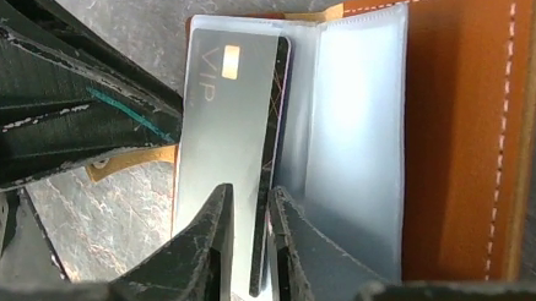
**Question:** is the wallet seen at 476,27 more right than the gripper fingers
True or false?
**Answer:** true

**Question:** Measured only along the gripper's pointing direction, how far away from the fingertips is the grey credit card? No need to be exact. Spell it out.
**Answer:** thirty-six millimetres

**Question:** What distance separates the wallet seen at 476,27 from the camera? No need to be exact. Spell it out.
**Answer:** ninety-three millimetres

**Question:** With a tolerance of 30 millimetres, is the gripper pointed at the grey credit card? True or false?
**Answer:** true

